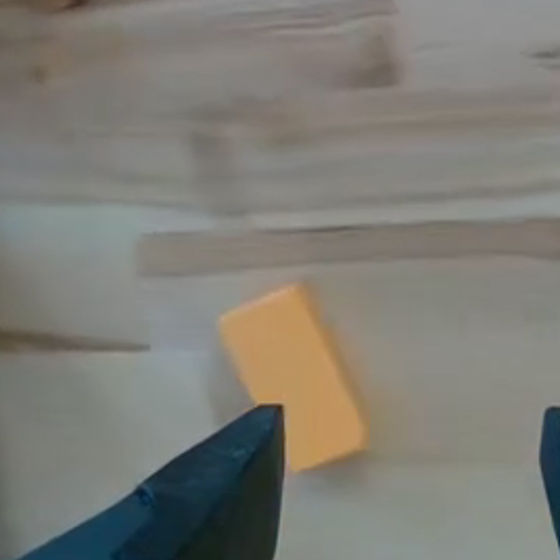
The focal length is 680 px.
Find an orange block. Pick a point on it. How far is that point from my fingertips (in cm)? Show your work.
Where the fingertips would meet: pixel (424, 440), depth ≈ 11.0 cm
Orange block: pixel (295, 375), depth ≈ 24.0 cm
Forward = object depth - fingertip depth = 24.0 - 11.0 = 13.0 cm
Right of the fingertips ≈ -3.4 cm
Down from the fingertips ≈ 0.0 cm
Straight-line distance = √(forward² + right² + down²) = √(13.0² + (-3.4)² + 0.0²) = 13.4 cm
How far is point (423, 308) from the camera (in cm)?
23.1
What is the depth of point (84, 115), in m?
0.232
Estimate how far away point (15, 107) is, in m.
0.235
